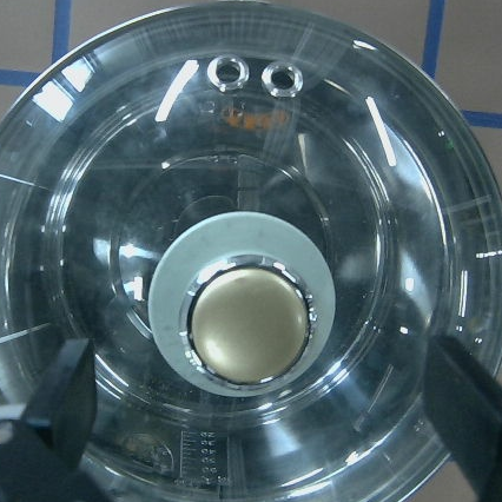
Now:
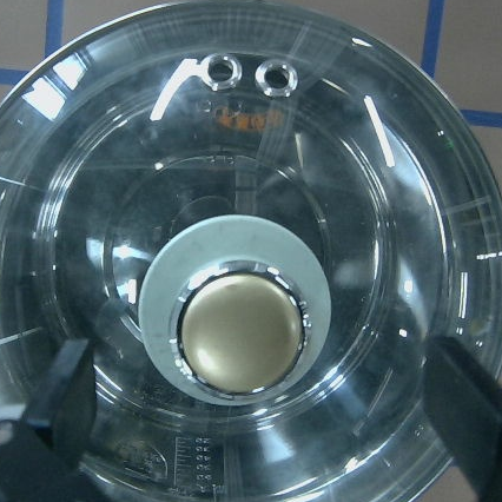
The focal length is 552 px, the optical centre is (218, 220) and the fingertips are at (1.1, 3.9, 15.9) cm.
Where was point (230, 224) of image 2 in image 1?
[237, 220]
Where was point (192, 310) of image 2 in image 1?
[202, 303]
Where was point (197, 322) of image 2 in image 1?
[206, 315]
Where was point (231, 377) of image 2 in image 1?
[240, 368]
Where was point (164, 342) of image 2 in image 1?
[174, 334]
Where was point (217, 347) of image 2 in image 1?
[226, 338]
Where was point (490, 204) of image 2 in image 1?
[490, 203]
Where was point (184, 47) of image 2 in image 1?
[191, 49]
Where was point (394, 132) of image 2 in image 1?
[396, 132]
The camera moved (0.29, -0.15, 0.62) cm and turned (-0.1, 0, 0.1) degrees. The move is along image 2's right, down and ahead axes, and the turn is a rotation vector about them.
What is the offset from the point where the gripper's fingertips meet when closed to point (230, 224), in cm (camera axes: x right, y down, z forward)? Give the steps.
Same point in image 1: (237, 220)
Lens distortion: small
Without the rotation = (237, 220) rotated by (0.1, 0, -0.1) degrees = (237, 219)
Disparity in x = 237 - 230 = 7 px, too small to triangulate
Estimated depth: about 18.5 cm
Right of the camera = (x - centre x) * depth / focal length = (230 - 218) * 18.5 / 552 = 0.4 cm
Down from the camera = (y - centre y) * depth / focal length = (224 - 220) * 18.5 / 552 = 0.1 cm
Offset = (right, down, depth) - fingertips = (0.4, 0.1, 18.5) - (1.1, 3.9, 15.9) = (-0.7, -3.8, 2.6) cm
Would closing now pinch that exact spot? no
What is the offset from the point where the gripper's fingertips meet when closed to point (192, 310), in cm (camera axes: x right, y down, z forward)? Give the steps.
Same point in image 1: (202, 303)
Lens distortion: small
Without the rotation = (202, 303) rotated by (0.1, 0, -0.1) degrees = (202, 302)
Disparity in x = 202 - 192 = 10 px
Pixels from centre = 202 - 218 = -16 px
Depth = (focal length * move right - pixels from centre * move ahead) / disparity = (552 * 0.29 - (-16) * 0.62) / 10 = (160.08 - (-9.92)) / 10 = 170 / 10 = 17.0 cm
Right of the camera = (x - centre x) * depth / focal length = (192 - 218) * 17.0 / 552 = -0.8 cm
Down from the camera = (y - centre y) * depth / focal length = (310 - 220) * 17.0 / 552 = 2.8 cm
Offset = (right, down, depth) - fingertips = (-0.8, 2.8, 17.0) - (1.1, 3.9, 15.9) = (-1.9, -1.1, 1.1) cm
Would closing now pinch that exact spot? maybe
